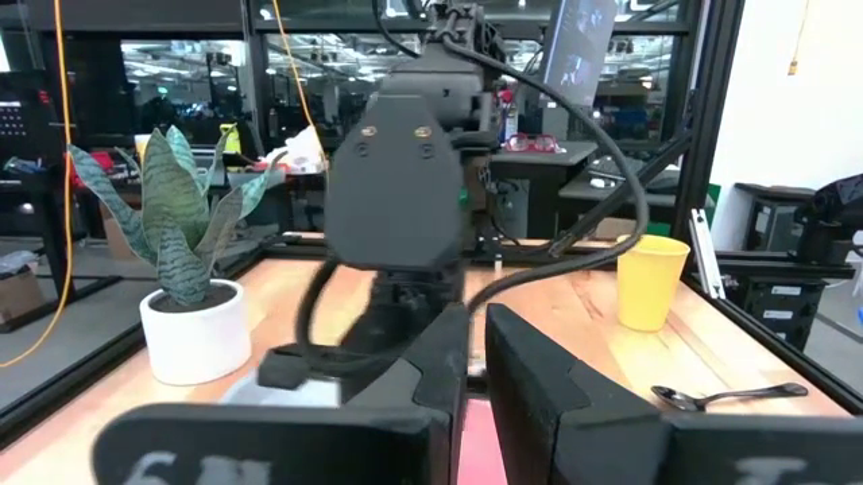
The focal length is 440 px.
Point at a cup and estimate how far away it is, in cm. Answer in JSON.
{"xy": [651, 263], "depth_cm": 51.5}
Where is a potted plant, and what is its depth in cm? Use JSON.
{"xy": [178, 231], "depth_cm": 39.3}
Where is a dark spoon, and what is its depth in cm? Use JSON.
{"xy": [789, 390], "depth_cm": 42.7}
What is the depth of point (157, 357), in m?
0.421
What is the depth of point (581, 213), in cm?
111.9
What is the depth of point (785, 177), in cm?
294.0
